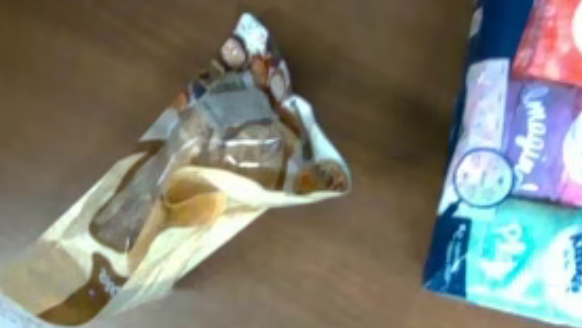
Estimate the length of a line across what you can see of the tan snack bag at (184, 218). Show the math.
Actual span ≈ 17.3 cm
Opposite edges: (86, 321), (300, 98)
Apparent span = sqrt((300 - 86)^2 + (321 - 98)^2) = 309 px
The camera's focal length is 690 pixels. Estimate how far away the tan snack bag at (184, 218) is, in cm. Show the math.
Depth = focal length * actual span / apparent span = 690 * 17.3 / 309 = 38.6 cm
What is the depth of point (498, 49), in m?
0.32
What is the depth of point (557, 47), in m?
0.31
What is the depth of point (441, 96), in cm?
37.8
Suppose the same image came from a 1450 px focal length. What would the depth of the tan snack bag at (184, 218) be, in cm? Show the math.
Depth = focal length * actual span / apparent span = 1450 * 17.3 / 309 = 81.2 cm
